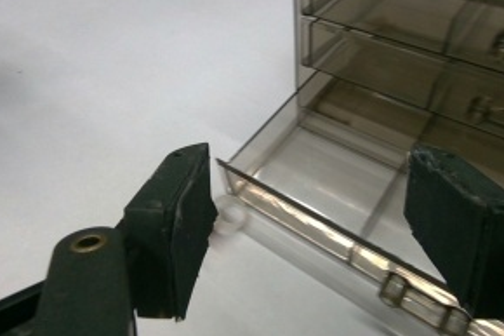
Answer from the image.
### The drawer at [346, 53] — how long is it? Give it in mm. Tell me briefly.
The overall length of the drawer at [346, 53] works out to 76 mm.

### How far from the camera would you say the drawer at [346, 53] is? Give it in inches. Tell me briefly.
Seen from the camera, the drawer at [346, 53] lies at a depth of 8.0 in.

